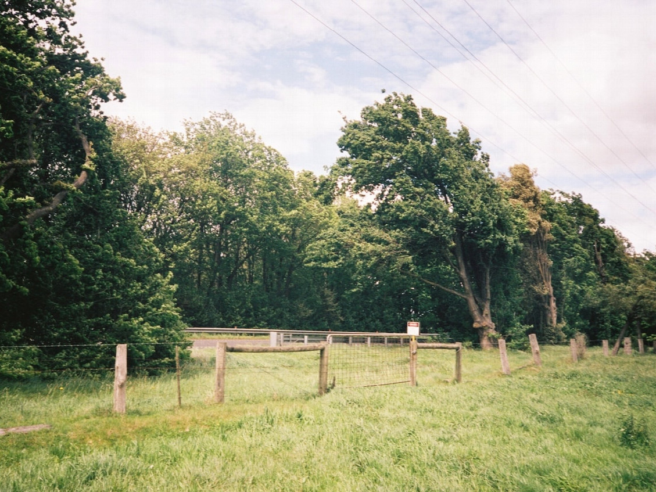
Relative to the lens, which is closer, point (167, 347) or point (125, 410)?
point (125, 410)

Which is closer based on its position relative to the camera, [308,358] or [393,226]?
[308,358]

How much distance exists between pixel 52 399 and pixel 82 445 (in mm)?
5090

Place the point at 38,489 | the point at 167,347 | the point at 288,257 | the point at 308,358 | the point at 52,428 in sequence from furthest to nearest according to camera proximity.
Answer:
1. the point at 288,257
2. the point at 308,358
3. the point at 167,347
4. the point at 52,428
5. the point at 38,489

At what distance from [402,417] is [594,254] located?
162 ft

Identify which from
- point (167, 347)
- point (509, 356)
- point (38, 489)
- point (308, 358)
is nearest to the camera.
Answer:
point (38, 489)

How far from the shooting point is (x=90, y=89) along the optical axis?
1675 centimetres

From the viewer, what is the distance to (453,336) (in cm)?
3859

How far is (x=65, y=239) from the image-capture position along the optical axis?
1577 centimetres

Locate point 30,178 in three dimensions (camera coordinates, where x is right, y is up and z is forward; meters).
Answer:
(-10.39, 2.35, 14.78)

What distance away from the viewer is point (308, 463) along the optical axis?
19.9ft

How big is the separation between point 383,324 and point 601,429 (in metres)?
36.7

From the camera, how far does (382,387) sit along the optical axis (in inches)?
499

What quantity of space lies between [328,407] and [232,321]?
3160 cm

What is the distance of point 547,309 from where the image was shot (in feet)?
138

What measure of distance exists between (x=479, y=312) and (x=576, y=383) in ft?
69.7

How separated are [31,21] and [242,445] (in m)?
16.7

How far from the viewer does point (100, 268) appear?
16.4 meters

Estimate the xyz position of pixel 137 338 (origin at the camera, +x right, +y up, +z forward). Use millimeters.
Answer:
(-7161, -3501, 16062)

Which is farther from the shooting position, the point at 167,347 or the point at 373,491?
the point at 167,347

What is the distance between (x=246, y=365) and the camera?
20.1 metres

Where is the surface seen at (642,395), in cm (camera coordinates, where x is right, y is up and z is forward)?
(895, -427, 1256)

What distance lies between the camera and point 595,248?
4918cm
